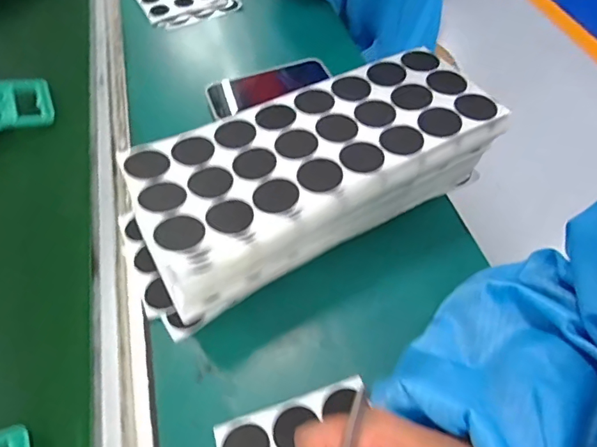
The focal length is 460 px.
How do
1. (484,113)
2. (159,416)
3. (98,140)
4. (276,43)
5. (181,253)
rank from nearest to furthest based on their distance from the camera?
(181,253) < (159,416) < (484,113) < (98,140) < (276,43)

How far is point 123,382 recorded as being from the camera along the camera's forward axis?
369 millimetres

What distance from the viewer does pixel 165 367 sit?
14.46 inches

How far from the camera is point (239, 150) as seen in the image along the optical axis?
37.0 centimetres

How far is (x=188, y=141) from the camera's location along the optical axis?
0.375 meters

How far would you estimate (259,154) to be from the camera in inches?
14.38

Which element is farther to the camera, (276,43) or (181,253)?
(276,43)

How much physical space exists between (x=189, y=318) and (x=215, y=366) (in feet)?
0.143

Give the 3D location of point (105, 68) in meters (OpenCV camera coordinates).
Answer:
(-0.256, -0.207, 0.611)

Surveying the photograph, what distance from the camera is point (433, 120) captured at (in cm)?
37.8

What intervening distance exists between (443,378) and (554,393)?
0.068 metres

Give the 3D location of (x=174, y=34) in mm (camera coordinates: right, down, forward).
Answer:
(-176, -267, 649)

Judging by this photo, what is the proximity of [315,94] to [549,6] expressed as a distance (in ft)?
7.239

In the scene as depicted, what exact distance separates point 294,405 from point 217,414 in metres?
0.057

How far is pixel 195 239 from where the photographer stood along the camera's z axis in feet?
1.038

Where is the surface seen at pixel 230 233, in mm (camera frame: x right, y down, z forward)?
(-48, 7, 322)

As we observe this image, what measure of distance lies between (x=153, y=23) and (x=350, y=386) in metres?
0.571

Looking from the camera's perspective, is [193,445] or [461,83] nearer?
[193,445]

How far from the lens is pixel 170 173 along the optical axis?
35.4 centimetres

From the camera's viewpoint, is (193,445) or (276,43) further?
(276,43)

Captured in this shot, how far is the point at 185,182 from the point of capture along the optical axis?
35.0 cm

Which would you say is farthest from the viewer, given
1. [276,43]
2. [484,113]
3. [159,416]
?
[276,43]

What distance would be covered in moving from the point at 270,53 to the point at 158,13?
190 millimetres
